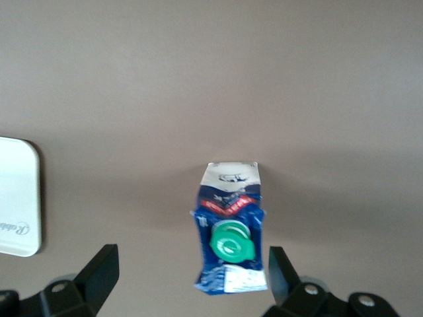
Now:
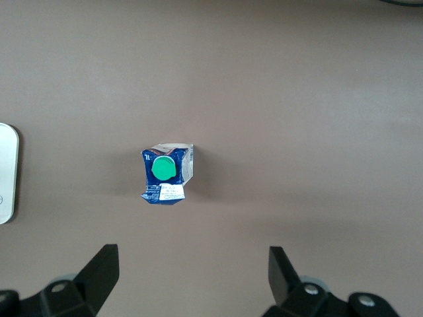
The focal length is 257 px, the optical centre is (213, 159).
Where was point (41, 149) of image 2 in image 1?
[64, 170]
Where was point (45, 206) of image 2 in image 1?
[75, 237]
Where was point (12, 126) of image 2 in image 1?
[28, 142]
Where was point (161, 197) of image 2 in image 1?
[228, 288]
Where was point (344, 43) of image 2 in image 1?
out of view
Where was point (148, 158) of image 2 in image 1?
[204, 224]
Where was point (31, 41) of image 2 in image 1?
[40, 31]
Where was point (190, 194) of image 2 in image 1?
hidden
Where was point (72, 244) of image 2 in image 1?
hidden
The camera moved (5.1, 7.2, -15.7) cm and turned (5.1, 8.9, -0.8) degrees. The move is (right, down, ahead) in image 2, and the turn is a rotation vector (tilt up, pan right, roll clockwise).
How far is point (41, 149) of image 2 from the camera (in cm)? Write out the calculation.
Match in image 1: (64, 170)
Lens distortion: small
With the camera's turn undone = (64, 170) rotated by (-5.1, -8.9, 0.8) degrees = (3, 193)
Shift in y = 193 - 149 = 44 px
Pixels from centre = 193 - 159 = 34 px
Depth = (focal length * move down - pixels from centre * move ahead) / shift = (257 * 7.2 - 34 * (-15.7)) / 44 = (1850.4 - (-533.8)) / 44 = 2384.2 / 44 = 54.2 cm
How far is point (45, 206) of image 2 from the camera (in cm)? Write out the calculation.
Match in image 1: (75, 237)
Lens distortion: small
With the camera's turn undone = (75, 237) rotated by (-5.1, -8.9, 0.8) degrees = (11, 270)
Shift in y = 270 - 206 = 64 px
Pixels from centre = 270 - 159 = 111 px
Depth = (focal length * move down - pixels from centre * move ahead) / shift = (257 * 7.2 - 111 * (-15.7)) / 64 = (1850.4 - (-1742.7)) / 64 = 3593.1 / 64 = 56.1 cm
